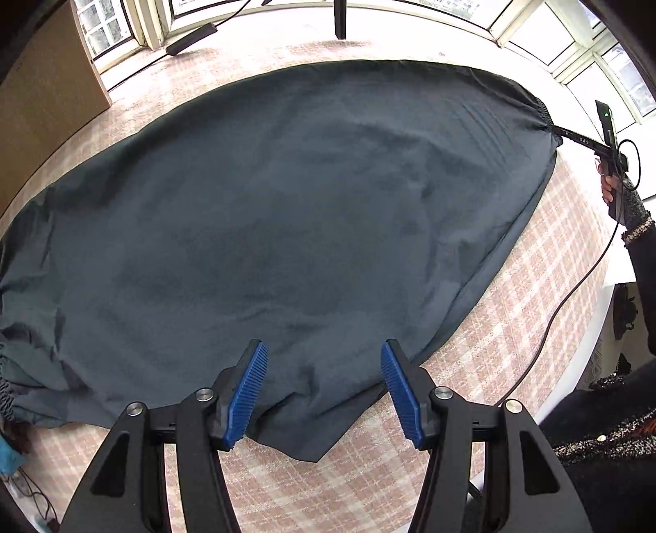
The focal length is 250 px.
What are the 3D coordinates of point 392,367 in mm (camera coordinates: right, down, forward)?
(28, 38, 97)

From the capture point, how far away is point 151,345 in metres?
0.14

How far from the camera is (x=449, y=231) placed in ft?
0.65

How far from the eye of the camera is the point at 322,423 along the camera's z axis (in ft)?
0.51

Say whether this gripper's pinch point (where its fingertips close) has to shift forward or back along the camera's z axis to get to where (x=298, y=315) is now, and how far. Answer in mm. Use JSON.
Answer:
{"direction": "forward", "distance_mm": 39}

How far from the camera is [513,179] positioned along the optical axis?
9.16 inches

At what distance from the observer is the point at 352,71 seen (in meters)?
0.20

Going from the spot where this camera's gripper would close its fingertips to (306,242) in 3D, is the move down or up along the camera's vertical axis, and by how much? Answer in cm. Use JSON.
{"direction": "up", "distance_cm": 5.9}

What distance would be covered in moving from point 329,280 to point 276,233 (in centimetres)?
4.8

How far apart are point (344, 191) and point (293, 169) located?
0.04 meters

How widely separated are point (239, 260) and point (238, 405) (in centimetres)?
10.5

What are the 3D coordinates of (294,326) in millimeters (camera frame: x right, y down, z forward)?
(-20, 34, 168)

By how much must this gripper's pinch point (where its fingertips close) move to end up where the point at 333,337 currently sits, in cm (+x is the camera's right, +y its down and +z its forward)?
(0.6, 0.7, 3.8)

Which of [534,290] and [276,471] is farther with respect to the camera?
[534,290]

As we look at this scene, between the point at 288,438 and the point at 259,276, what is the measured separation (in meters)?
0.12

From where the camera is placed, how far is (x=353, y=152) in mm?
193

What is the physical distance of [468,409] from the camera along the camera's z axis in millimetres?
63

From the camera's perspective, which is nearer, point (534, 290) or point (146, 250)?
point (146, 250)

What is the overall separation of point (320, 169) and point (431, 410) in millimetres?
175

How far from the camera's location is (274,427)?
0.15 meters

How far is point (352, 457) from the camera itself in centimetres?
17.3

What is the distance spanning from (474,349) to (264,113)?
285mm

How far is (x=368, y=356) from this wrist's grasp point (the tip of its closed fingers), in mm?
51

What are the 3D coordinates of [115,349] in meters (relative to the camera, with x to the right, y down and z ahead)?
(-0.156, 0.054, 0.135)
